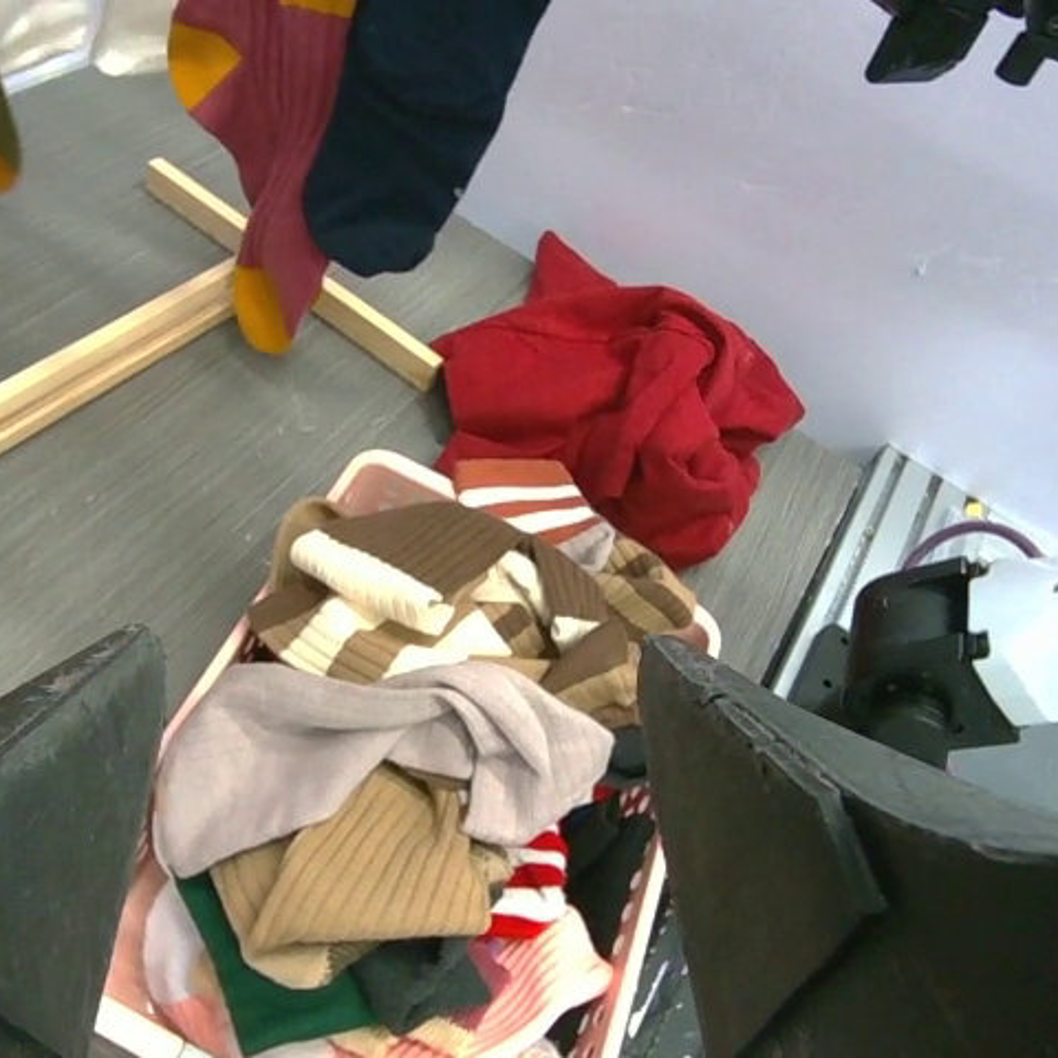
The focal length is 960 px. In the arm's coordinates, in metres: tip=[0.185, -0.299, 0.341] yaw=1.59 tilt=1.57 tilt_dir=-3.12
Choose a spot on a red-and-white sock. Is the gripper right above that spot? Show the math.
Red-and-white sock: pixel (527, 909)
Going straight down, the gripper lands at: (246, 1016)
Offset right in the image: about 0.108 m
Offset up in the image: about 0.047 m
Image right, in the arm's axes = (cos(yaw), sin(yaw)) = (cos(1.59), sin(1.59)) = (-0.019, 1.000)
Image up, in the arm's axes = (-sin(yaw), cos(yaw)) = (-1.000, -0.019)
Move = offset right * image right + offset up * image up = 0.108 * (-0.019, 1.000) + 0.047 * (-1.000, -0.019) = (-0.049, 0.107) m
Target = tip + move = (0.185, -0.299) + (-0.049, 0.107) = (0.136, -0.192) m
Length of the move = sqrt((-0.049)^2 + 0.107^2) = 0.118 m
Lined up (within 0.02 m)? 0.118 >= 0.02, so no
